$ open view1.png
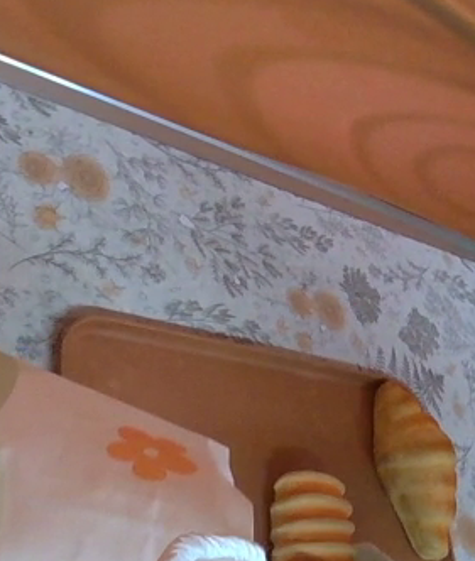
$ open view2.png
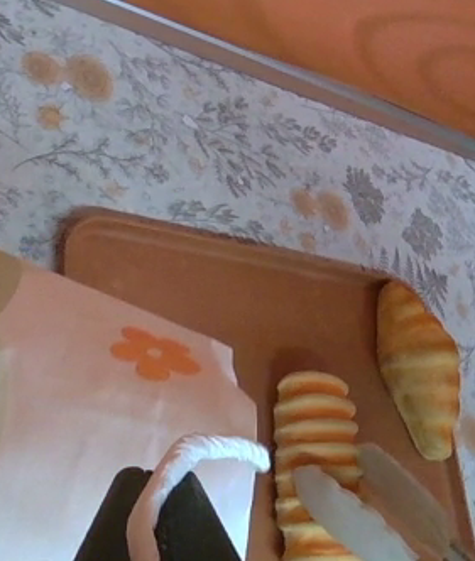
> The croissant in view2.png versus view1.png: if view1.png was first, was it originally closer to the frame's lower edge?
Yes.
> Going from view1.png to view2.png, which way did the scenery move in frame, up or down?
Up.
